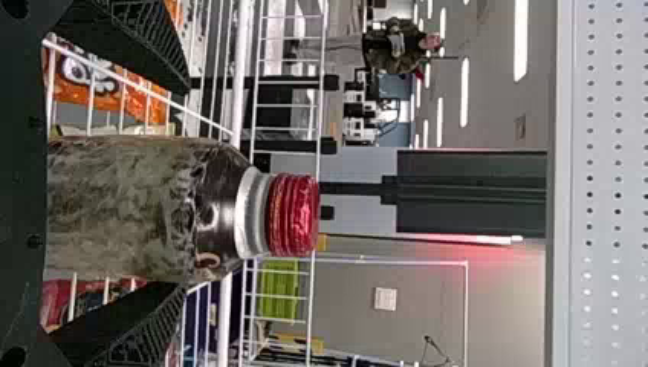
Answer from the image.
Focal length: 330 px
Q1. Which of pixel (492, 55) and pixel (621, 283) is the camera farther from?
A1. pixel (492, 55)

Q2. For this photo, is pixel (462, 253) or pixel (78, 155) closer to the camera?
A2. pixel (78, 155)

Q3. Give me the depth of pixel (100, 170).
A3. 13.3 cm

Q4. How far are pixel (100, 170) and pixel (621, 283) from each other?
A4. 43.3 cm

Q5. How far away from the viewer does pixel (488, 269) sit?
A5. 183.8 cm

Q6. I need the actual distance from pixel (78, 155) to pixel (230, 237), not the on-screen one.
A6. 7.4 cm

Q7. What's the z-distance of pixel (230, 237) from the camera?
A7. 13.4 cm

